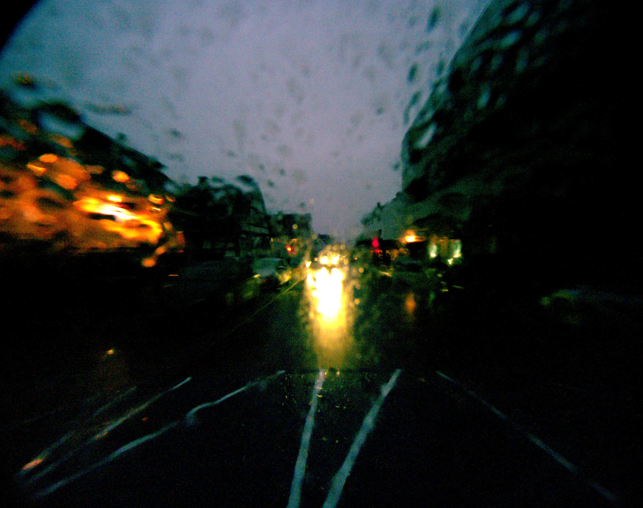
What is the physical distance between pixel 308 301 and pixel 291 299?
104cm

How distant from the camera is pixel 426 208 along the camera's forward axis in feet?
47.7

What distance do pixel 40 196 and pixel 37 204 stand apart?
0.93 ft

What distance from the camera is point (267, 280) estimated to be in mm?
9765

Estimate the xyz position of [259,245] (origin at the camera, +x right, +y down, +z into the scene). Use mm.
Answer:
(-6505, -1126, 23131)

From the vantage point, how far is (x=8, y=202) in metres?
6.45

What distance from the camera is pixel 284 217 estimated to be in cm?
5600

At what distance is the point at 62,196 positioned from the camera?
773cm

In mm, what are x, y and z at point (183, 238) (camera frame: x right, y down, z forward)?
(-8460, -1085, 13686)

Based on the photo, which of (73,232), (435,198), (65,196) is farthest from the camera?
(435,198)

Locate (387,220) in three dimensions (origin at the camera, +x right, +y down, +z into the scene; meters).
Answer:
(11.19, -6.27, 39.29)

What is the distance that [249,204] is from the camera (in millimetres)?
20759

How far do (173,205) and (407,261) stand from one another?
23.2 m

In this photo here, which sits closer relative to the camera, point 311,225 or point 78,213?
point 78,213

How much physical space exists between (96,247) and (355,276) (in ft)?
50.0

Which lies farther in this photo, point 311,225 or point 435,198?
point 311,225

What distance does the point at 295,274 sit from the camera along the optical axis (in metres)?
19.5

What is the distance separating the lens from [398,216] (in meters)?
39.0

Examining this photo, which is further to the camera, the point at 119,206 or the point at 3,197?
the point at 119,206

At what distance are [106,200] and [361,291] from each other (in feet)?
35.6

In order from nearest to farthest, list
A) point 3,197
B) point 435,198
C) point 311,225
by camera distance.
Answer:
1. point 3,197
2. point 435,198
3. point 311,225

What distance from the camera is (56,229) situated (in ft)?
25.0

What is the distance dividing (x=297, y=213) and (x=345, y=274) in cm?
3887
